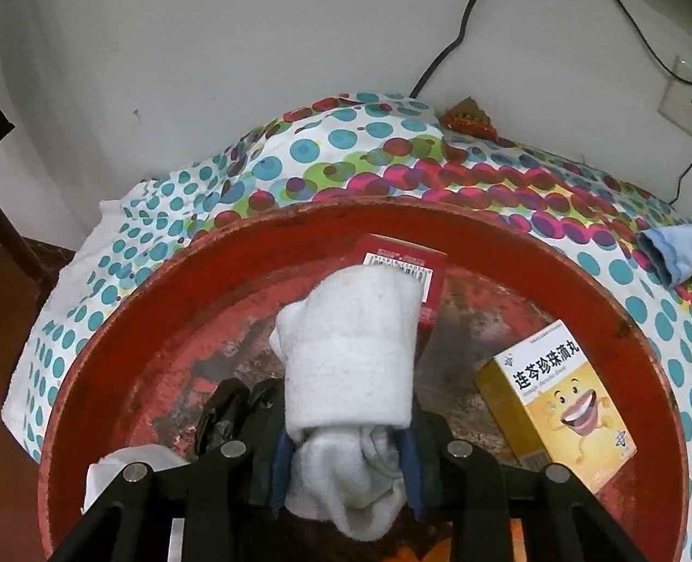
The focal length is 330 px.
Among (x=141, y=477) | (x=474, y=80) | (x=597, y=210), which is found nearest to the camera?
(x=141, y=477)

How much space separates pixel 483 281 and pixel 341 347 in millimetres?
145

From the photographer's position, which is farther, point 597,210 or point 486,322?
point 597,210

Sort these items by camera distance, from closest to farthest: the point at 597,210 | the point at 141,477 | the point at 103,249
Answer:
the point at 141,477, the point at 597,210, the point at 103,249

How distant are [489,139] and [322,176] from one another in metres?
0.207

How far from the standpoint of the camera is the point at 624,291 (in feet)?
0.661

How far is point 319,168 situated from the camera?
0.266 m

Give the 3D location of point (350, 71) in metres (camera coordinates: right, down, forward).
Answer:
(0.005, -0.246, 0.336)

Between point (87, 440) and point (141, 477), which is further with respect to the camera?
point (87, 440)

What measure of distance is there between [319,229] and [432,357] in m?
0.098

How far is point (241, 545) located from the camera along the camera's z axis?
0.046m

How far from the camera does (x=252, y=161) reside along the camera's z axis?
0.899ft

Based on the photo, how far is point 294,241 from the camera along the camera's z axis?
0.196 metres

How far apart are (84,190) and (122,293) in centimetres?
58.3

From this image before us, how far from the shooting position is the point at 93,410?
0.125 metres

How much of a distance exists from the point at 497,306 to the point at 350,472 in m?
0.151

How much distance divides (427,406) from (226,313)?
0.407 feet

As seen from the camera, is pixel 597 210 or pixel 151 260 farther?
pixel 151 260

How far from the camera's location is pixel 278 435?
0.265 feet

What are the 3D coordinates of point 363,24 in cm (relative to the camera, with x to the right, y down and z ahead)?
(1.8, -28.1, 28.6)

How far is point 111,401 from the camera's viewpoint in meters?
0.138

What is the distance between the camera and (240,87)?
380mm

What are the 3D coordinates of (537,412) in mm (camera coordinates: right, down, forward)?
(84, 56, 121)
